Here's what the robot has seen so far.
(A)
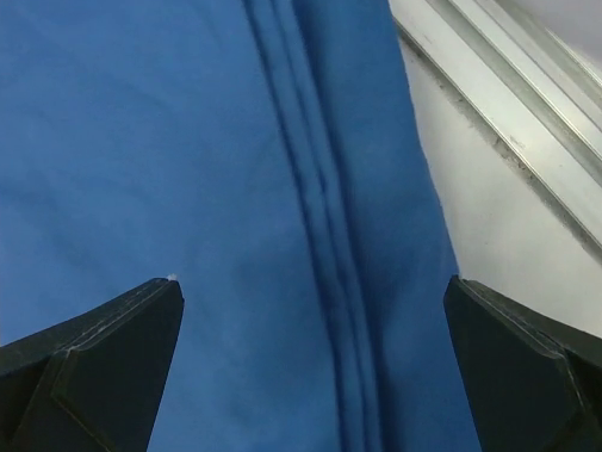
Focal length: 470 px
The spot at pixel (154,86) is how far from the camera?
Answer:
Approx. 21.5 centimetres
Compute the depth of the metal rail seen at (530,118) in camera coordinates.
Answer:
Approx. 23.2 centimetres
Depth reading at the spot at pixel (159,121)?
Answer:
Approx. 21.2 centimetres
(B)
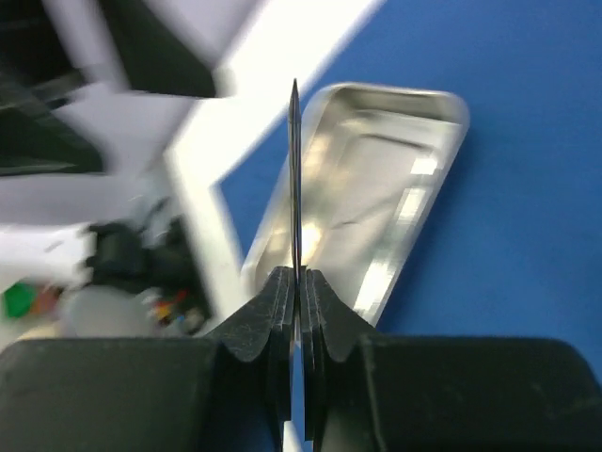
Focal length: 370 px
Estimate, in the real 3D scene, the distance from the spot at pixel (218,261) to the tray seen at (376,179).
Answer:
Approx. 25.9 centimetres
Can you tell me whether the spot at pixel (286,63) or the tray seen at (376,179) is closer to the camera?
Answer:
The tray seen at (376,179)
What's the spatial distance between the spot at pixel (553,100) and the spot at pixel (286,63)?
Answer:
Approx. 33.4 centimetres
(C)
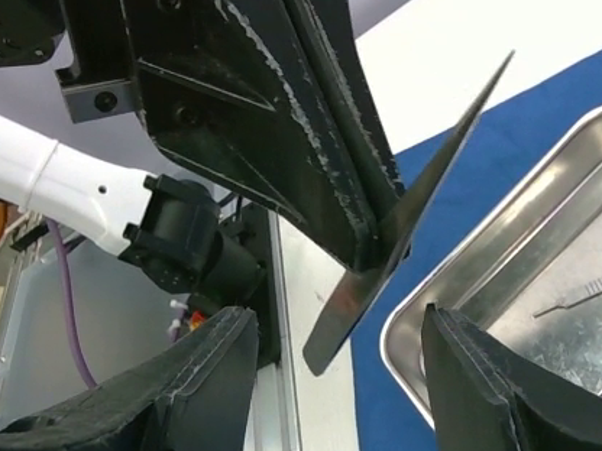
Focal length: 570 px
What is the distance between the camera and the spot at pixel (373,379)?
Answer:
Approx. 43.0 centimetres
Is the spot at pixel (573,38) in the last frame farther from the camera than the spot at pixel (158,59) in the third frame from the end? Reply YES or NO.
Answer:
YES
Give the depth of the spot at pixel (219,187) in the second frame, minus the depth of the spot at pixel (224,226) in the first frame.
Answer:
35.0 centimetres
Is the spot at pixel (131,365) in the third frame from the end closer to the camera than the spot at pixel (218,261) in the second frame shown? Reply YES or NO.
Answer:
YES
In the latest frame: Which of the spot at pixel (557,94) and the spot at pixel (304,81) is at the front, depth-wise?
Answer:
The spot at pixel (304,81)
